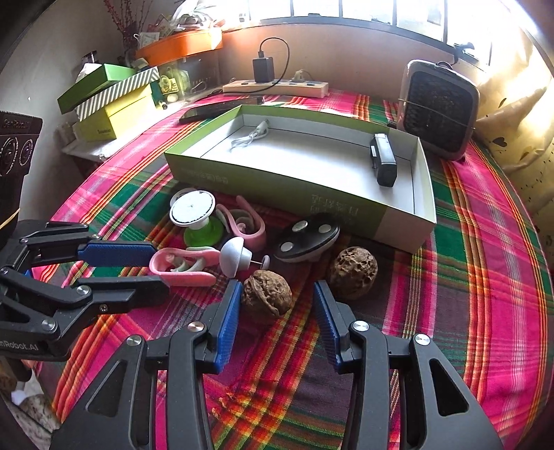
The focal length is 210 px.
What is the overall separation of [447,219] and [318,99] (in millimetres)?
356

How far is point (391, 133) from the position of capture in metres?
0.201

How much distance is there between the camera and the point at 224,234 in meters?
0.158

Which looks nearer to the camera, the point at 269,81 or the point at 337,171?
the point at 337,171

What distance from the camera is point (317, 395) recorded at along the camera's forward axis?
87 millimetres

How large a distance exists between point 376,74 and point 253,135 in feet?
1.402

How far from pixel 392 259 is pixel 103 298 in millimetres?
177

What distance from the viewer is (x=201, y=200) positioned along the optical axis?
14.0 centimetres

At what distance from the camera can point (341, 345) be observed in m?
0.069

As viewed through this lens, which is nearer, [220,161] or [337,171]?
[220,161]

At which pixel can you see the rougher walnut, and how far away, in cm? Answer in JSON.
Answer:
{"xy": [353, 271], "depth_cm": 10.6}

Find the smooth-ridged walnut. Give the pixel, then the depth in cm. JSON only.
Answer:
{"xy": [267, 292], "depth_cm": 10.5}

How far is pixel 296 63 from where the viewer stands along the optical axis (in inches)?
18.15

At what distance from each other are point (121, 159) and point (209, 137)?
7.48 inches

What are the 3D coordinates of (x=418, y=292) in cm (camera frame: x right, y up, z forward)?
(9.8, -4.1, 11.8)

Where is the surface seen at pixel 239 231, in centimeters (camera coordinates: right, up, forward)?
(-2.4, 0.0, 13.8)

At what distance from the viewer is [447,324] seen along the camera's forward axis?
9.9 centimetres

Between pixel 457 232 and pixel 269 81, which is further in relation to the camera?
pixel 269 81

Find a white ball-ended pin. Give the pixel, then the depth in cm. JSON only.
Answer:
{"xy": [237, 256], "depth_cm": 12.1}

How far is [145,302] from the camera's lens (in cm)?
9.4
